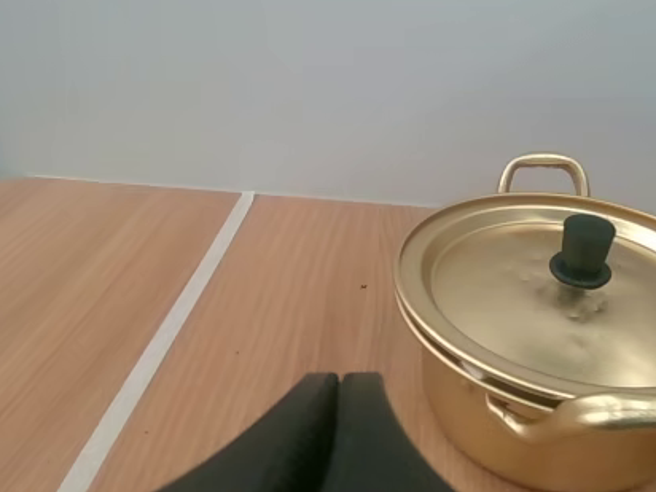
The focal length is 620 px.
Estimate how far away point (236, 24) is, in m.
0.435
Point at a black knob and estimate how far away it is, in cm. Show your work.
Location: (580, 266)
Endpoints: (578, 286), (586, 215)
Size in the image = sqrt((586 - 578)^2 + (286 - 215)^2) = 71 px
Physical size ≈ 3.2 cm
Depth = focal length * physical size / size in the image = 620 * 3.2 / 71 = 27.9 cm
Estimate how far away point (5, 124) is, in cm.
48.6
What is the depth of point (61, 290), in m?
0.381
